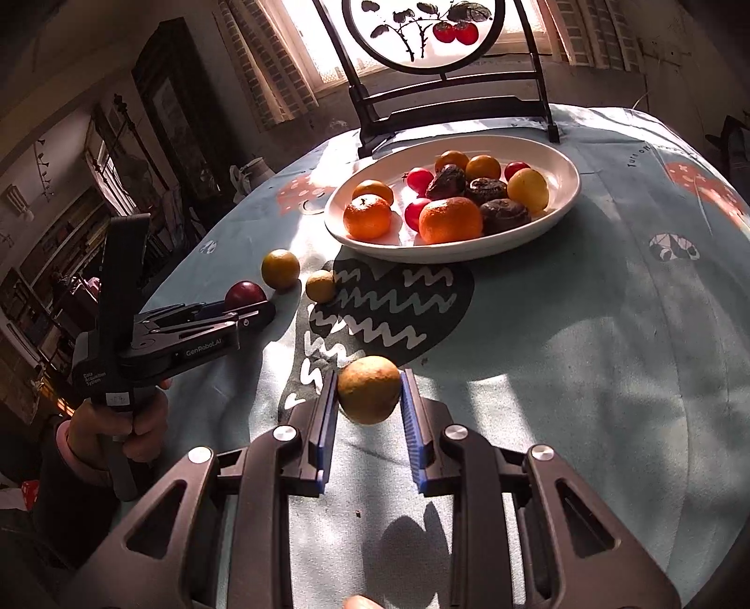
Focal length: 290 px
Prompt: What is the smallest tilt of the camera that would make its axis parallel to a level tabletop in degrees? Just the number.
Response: 42

